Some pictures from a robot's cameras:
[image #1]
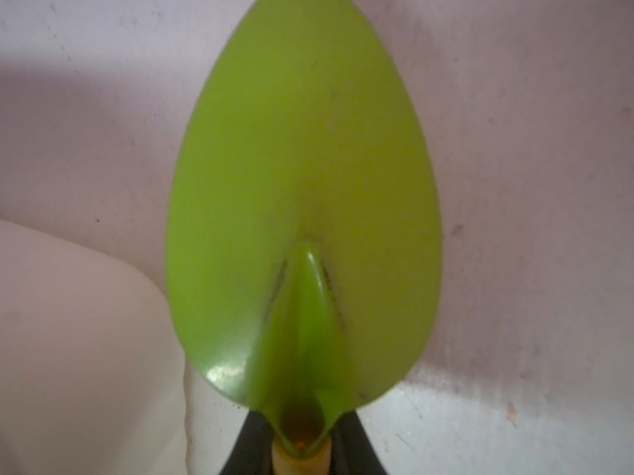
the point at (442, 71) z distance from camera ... 75 millimeters
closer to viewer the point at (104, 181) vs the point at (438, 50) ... The point at (438, 50)
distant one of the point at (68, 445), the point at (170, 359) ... The point at (170, 359)
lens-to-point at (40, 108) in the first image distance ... 111 millimeters
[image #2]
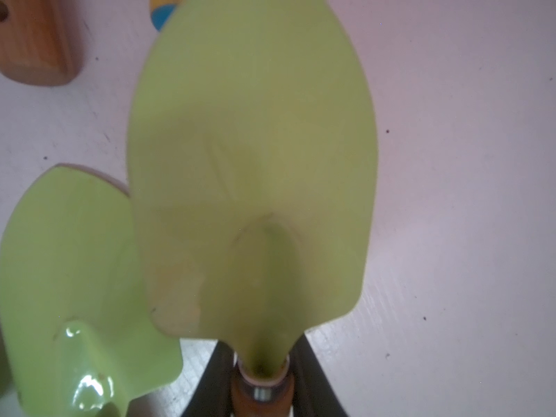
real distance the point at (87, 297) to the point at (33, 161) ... 59 millimeters
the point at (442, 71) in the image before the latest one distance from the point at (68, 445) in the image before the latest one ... 132 millimeters
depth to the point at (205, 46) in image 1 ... 86 millimeters
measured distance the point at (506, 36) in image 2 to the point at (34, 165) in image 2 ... 228 millimeters
